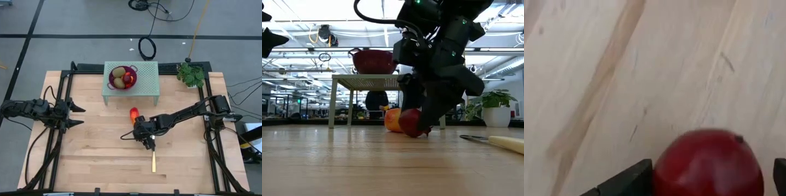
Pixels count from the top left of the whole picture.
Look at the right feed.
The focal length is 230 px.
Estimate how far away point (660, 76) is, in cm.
13.0
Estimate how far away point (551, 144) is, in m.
0.119
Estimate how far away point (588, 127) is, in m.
0.122
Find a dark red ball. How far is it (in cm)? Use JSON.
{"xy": [707, 185], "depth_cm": 8.6}
